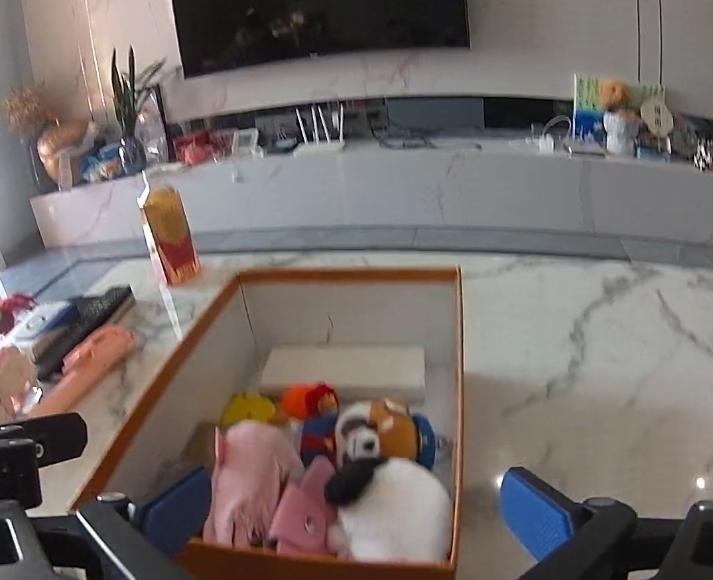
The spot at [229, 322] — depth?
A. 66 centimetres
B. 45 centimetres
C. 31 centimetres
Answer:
B
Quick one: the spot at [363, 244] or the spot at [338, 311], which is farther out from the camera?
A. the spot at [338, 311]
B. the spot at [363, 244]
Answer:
B
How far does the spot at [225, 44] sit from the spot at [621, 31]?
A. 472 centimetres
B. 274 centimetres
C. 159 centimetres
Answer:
C
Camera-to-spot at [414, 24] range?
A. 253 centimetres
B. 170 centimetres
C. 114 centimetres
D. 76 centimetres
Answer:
B
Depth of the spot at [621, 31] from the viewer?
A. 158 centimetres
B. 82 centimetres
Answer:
A
